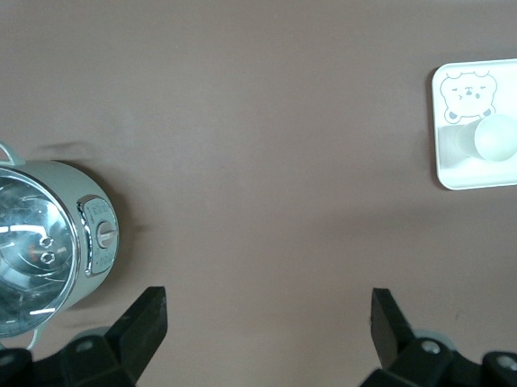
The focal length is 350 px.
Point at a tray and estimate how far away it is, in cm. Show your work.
Position in the image: (503, 176)
Opposite edges: (501, 60), (510, 185)
Apparent size = sqrt((510 - 501)**2 + (185 - 60)**2) = 125 px
Real size ~ 22.2 cm
Depth = focal length * real size / apparent size = 350 * 22.2 / 125 = 62.2 cm
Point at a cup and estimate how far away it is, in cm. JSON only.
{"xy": [496, 138], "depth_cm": 53.5}
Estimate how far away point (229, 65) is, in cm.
60.1
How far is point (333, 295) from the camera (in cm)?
62.8
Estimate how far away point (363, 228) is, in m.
0.62
